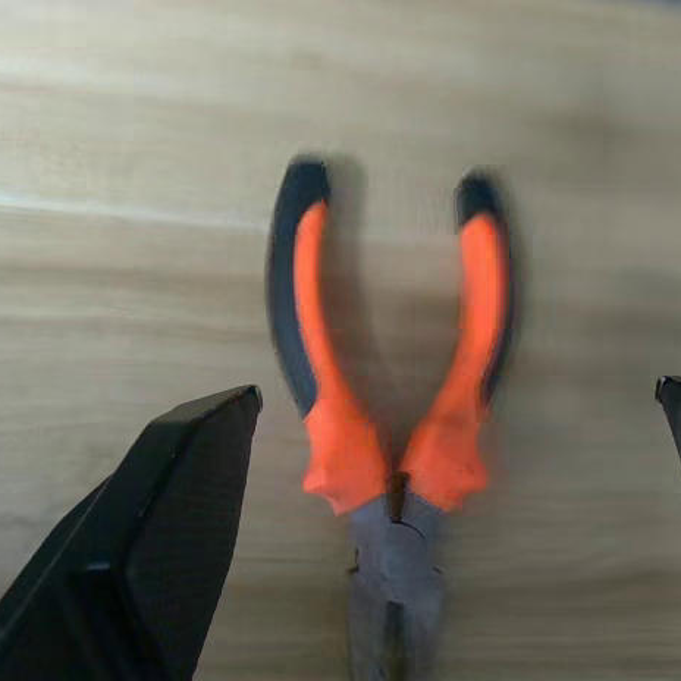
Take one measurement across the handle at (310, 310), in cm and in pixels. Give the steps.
Physical size ≈ 8.9 cm
Opposite edges: (283, 178), (352, 510)
Size in the image = sqrt((352 - 283)^2 + (510 - 178)^2) = 339 px
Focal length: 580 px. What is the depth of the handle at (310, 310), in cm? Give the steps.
Depth = focal length * physical size / size in the image = 580 * 8.9 / 339 = 15.2 cm
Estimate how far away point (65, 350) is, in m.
0.149
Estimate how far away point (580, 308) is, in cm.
17.6
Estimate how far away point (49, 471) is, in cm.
14.4
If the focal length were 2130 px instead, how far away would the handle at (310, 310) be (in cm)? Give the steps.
Depth = focal length * physical size / size in the image = 2130 * 8.9 / 339 = 55.9 cm
